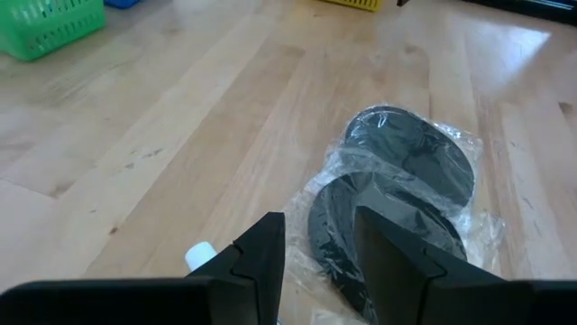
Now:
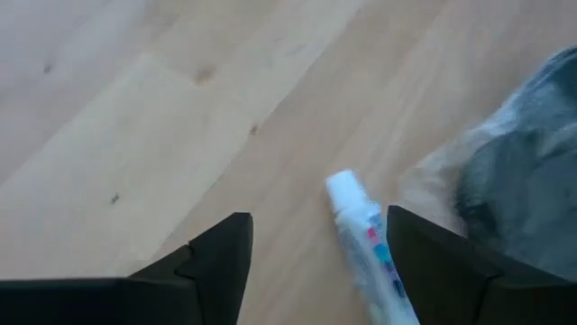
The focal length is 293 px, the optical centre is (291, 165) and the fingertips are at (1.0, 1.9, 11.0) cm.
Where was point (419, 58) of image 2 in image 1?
[264, 140]
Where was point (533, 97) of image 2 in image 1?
[351, 147]
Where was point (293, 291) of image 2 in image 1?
out of view
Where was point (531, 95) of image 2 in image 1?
[350, 145]
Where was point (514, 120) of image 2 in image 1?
[340, 166]
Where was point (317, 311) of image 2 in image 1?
out of view
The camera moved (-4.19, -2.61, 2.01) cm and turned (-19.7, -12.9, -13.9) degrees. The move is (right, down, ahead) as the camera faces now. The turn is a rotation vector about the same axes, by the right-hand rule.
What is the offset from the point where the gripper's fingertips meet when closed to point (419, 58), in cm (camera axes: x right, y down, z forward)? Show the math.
In image 1: (264, 140)
Lens distortion: small
Without the rotation = (264, 140) rotated by (19.7, 12.9, 13.9) degrees = (352, 33)
Shift in x = 352 − 419 = -67 px
Pixels from centre = 352 − 291 = 61 px
Depth = (focal length × move right − pixels from centre × move ahead) / shift = (293 × (-4.19) − 61 × 2.01) / (-67) = (-1227.67 − 122.61) / (-67) = -1350.28 / (-67) = 20.2 cm
Right of the camera = (x − centre x) × depth / focal length = (419 − 291) × 20.2 / 293 = 8.8 cm
Down from the camera = (y − centre y) × depth / focal length = (58 − 165) × 20.2 / 293 = -7.4 cm
Offset = (right, down, depth) − fingertips = (8.8, -7.4, 20.2) − (1.0, 1.9, 11.0) = (7.8, -9.3, 9.2) cm
Would closing now pinch that exact spot? no
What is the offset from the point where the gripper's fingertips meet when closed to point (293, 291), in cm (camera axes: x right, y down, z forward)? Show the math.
In image 1: out of view, so can't triangulate
Depth by eye ≈ 14.9 cm
Right of the camera = (x − centre x) × depth / focal length = (293 − 291) × 14.9 / 293 = 0.1 cm
Down from the camera = (y − centre y) × depth / focal length = (291 − 165) × 14.9 / 293 = 6.4 cm
Offset = (right, down, depth) − fingertips = (0.1, 6.4, 14.9) − (1.0, 1.9, 11.0) = (-0.9, 4.5, 3.9) cm
Would closing now pinch that exact spot? no
